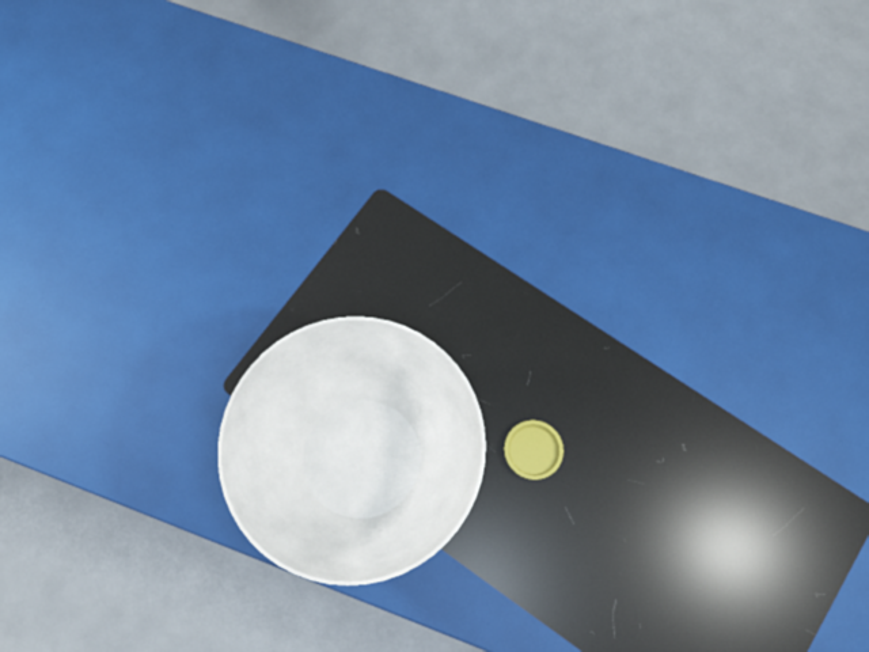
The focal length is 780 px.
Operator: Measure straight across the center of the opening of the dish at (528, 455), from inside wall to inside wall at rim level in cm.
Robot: 5.0
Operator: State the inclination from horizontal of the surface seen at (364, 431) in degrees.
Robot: 0
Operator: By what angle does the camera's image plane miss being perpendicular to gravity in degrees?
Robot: 16
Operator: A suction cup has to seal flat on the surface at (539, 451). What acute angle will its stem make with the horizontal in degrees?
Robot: 90
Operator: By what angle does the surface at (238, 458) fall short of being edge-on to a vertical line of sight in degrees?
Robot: 22
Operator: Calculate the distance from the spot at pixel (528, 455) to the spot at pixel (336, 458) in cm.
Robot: 18.8
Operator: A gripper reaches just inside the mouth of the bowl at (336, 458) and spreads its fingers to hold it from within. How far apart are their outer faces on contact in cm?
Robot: 22.3
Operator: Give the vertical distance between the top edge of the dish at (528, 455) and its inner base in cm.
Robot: 0.7
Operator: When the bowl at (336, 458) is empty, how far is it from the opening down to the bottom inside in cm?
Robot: 9.7
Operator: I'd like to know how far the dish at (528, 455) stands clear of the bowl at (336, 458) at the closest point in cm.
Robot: 5.8
